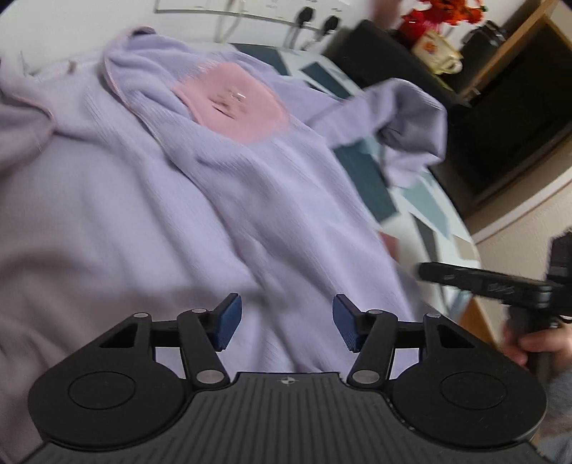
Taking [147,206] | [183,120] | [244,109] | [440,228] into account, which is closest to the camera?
[147,206]

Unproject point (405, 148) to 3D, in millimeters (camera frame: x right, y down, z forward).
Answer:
(189, -139, 380)

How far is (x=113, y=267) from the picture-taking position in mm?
149

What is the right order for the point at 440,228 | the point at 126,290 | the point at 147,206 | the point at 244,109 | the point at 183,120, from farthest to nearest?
the point at 440,228 > the point at 244,109 > the point at 183,120 > the point at 147,206 > the point at 126,290

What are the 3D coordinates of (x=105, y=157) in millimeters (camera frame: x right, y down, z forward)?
(-151, -65, 178)

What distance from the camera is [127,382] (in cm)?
5.1

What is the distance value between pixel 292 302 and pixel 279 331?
2.3cm

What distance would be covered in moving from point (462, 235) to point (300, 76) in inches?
15.69

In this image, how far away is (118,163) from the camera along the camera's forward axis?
0.591 feet

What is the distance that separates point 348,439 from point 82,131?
0.27m

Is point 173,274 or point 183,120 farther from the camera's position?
point 183,120

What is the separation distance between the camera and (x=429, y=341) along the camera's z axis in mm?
72

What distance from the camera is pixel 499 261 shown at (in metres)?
1.48

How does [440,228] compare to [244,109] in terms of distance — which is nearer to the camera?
[244,109]

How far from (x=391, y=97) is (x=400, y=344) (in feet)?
1.24

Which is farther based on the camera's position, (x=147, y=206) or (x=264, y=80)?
(x=264, y=80)

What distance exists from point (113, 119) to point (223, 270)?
6.99 inches

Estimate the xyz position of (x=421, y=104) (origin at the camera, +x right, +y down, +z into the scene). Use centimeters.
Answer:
(20.5, -20.1, 33.3)

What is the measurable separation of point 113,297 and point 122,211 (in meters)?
0.06

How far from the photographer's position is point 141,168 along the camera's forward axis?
18.7 cm

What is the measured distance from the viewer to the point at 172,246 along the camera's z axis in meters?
0.17

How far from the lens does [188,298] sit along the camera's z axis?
0.531ft

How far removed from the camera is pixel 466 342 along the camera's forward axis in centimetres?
7.0
